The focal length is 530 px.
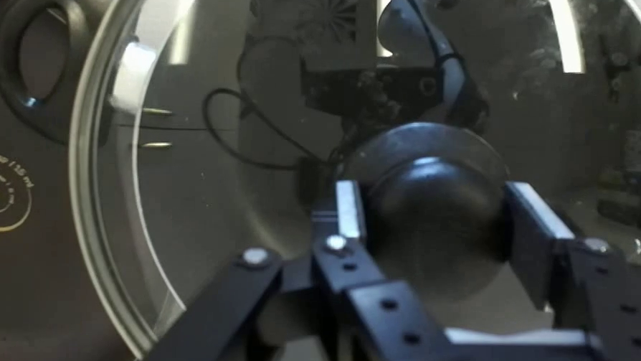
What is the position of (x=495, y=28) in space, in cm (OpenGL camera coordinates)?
(7.0, 6.1, -20.6)

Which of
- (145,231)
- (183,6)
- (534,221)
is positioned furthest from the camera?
(145,231)

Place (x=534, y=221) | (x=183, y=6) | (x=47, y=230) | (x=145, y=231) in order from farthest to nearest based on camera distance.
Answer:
(x=47, y=230)
(x=145, y=231)
(x=183, y=6)
(x=534, y=221)

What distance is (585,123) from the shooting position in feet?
0.707

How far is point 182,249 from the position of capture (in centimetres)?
23.2

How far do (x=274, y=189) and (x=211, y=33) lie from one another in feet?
0.225

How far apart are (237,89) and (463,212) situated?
107 mm

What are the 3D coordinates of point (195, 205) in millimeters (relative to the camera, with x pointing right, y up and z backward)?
(-54, -11, -228)

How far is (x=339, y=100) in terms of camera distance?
0.214 meters

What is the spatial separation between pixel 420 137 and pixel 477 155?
0.064ft

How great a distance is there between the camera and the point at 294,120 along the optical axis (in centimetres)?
21.7

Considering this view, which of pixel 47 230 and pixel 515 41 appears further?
pixel 47 230

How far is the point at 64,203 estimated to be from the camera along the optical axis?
379mm

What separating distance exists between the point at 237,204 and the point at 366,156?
0.072m

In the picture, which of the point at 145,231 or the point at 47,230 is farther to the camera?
the point at 47,230

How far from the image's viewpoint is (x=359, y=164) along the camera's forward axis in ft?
0.592

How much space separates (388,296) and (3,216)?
14.73 inches

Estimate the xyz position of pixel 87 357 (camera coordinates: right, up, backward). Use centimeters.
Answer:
(-16.7, -12.7, -38.9)

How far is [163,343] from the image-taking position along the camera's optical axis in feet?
0.316

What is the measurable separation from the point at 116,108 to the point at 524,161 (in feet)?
0.557

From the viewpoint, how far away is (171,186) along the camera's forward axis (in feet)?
0.741

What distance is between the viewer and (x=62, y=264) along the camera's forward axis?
0.390 meters

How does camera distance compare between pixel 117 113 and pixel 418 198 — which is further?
pixel 117 113
